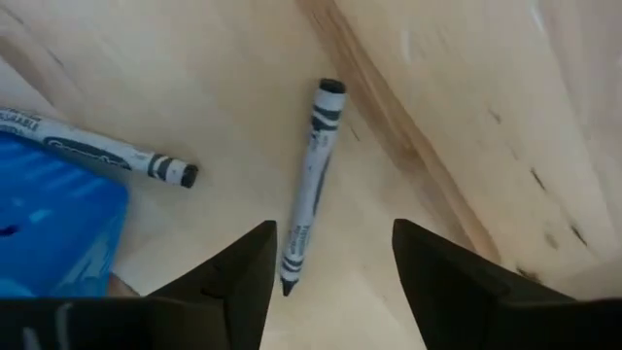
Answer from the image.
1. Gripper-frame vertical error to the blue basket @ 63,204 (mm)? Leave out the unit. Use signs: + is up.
14
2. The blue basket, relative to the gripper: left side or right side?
left
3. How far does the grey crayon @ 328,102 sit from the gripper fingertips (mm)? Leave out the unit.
44
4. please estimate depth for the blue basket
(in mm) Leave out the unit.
97
